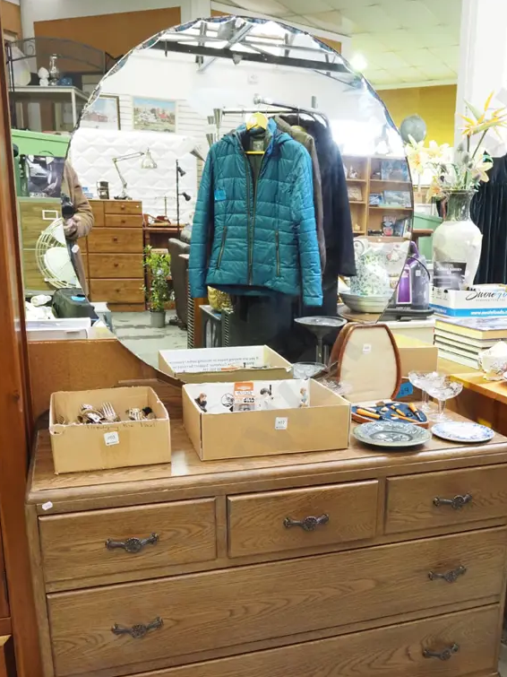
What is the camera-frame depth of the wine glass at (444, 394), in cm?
166.1
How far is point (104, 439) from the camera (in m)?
1.34
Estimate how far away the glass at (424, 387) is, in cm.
173.3
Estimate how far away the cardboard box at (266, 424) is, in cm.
150.1
